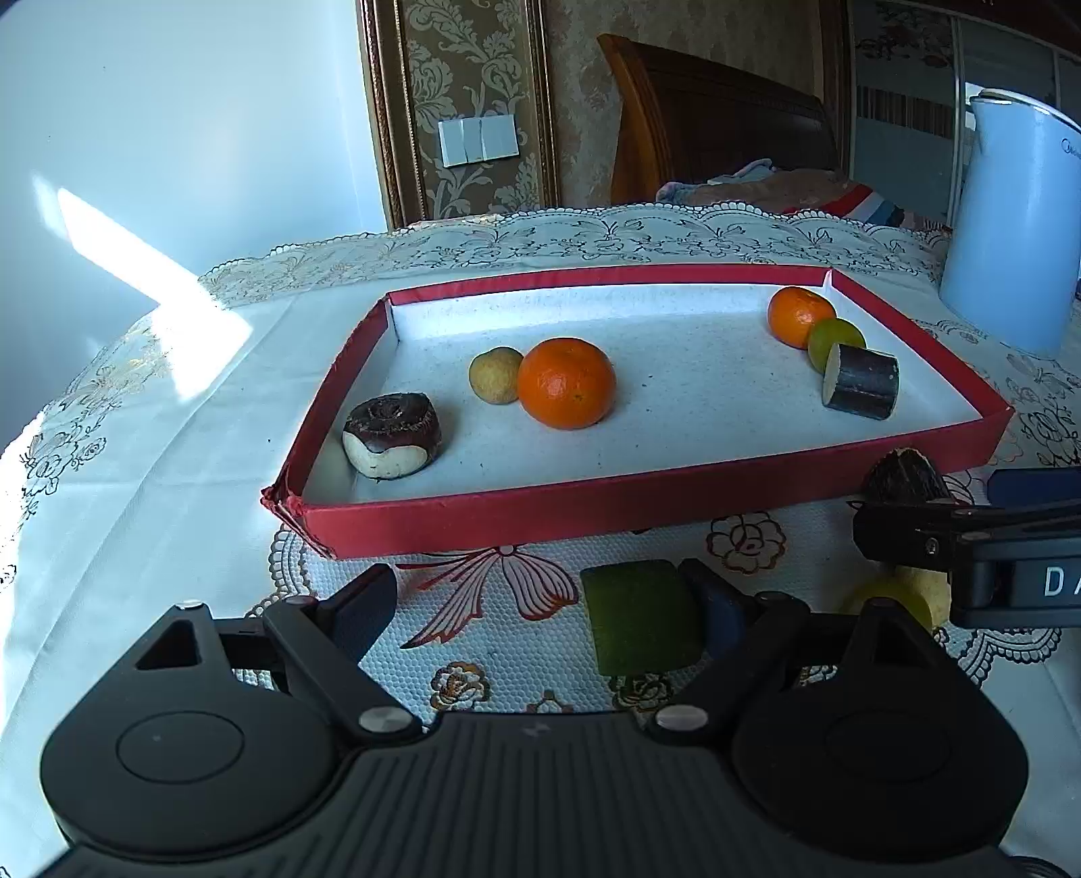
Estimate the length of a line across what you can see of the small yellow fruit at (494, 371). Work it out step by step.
Real size ≈ 2.7 cm
Endpoints: (490, 403), (498, 347)
Size in pixels = √((498 - 490)² + (403 - 347)²) = 57 px
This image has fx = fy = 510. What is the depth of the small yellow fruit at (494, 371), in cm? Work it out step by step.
Depth = focal length · real size / size in pixels = 510 · 2.7 / 57 = 24.2 cm
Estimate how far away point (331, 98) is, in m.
0.63
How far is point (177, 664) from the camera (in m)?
0.07
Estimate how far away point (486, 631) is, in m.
0.15
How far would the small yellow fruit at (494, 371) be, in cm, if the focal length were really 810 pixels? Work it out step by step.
Depth = focal length · real size / size in pixels = 810 · 2.7 / 57 = 38.4 cm
